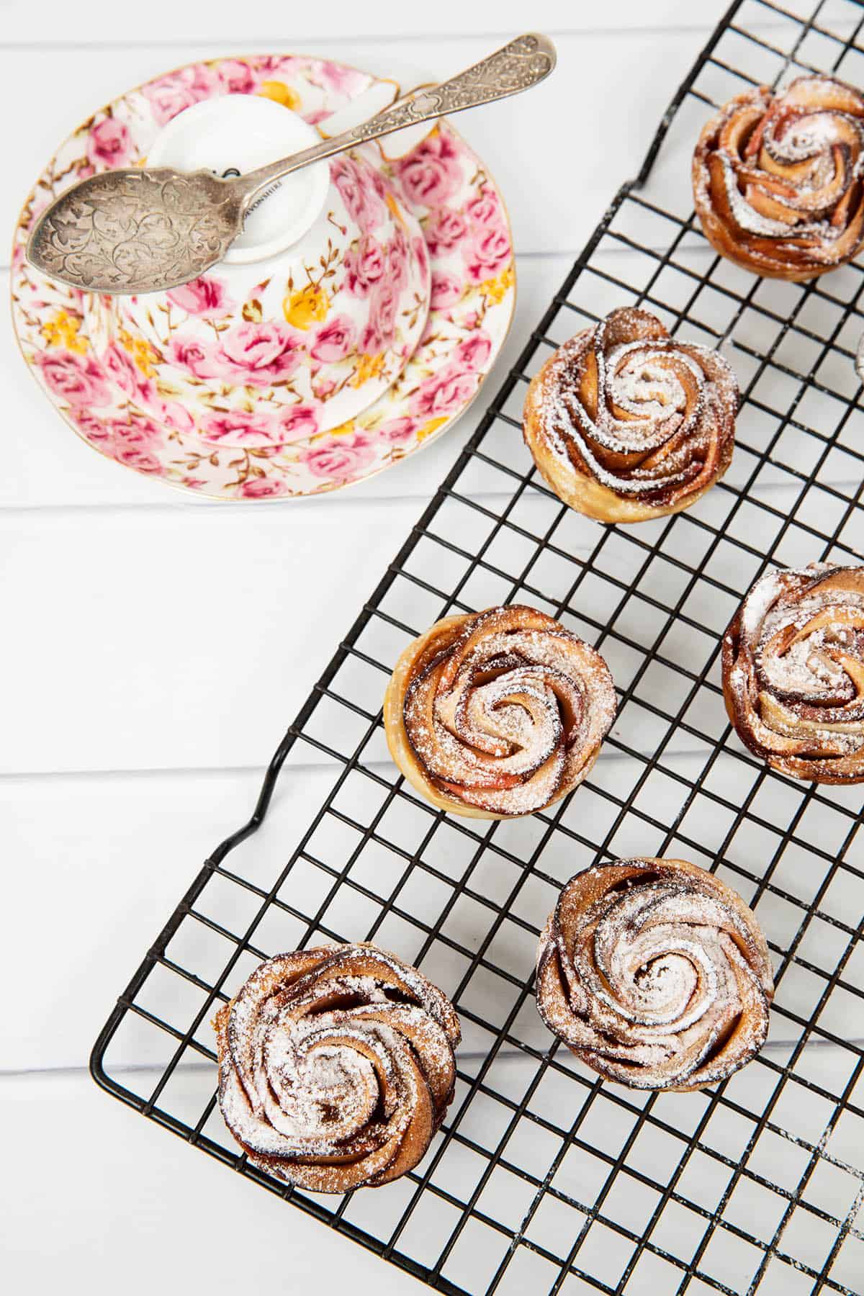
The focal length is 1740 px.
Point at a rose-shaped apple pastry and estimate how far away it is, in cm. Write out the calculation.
Location: (335, 1067)
Edges: (284, 1179), (387, 955)
Span in pixels = sqrt((387 - 284)**2 + (1179 - 955)**2) = 247 px
True span ~ 6.3 cm
Depth = focal length * true span / span in pixels = 1740 * 6.3 / 247 = 44.4 cm
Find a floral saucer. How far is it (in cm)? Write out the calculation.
Location: (261, 417)
Edges: (35, 375), (509, 239)
Span in pixels = sqrt((509 - 35)**2 + (375 - 239)**2) = 493 px
True span ~ 14.6 cm
Depth = focal length * true span / span in pixels = 1740 * 14.6 / 493 = 51.5 cm
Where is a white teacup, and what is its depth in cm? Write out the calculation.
Location: (277, 289)
Edges: (223, 445), (319, 136)
Span in pixels = sqrt((319 - 223)**2 + (445 - 136)**2) = 324 px
True span ~ 9.1 cm
Depth = focal length * true span / span in pixels = 1740 * 9.1 / 324 = 48.9 cm
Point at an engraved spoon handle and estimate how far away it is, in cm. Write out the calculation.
Location: (428, 105)
Edges: (238, 188), (552, 48)
Span in pixels = sqrt((552 - 238)**2 + (188 - 48)**2) = 344 px
True span ~ 9.6 cm
Depth = focal length * true span / span in pixels = 1740 * 9.6 / 344 = 48.6 cm
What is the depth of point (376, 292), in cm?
50.4
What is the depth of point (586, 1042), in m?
0.45
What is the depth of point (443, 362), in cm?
52.1
